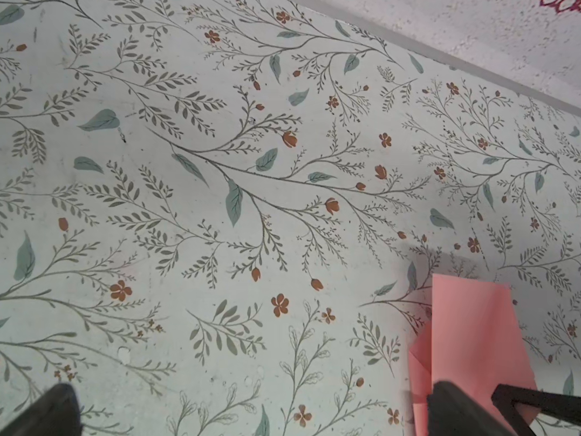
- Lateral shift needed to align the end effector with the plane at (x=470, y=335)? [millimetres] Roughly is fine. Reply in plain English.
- 184 millimetres right, more or less.
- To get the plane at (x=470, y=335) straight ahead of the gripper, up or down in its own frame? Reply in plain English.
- Move the gripper down.
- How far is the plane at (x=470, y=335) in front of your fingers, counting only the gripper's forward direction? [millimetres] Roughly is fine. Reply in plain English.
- Close to 161 millimetres.
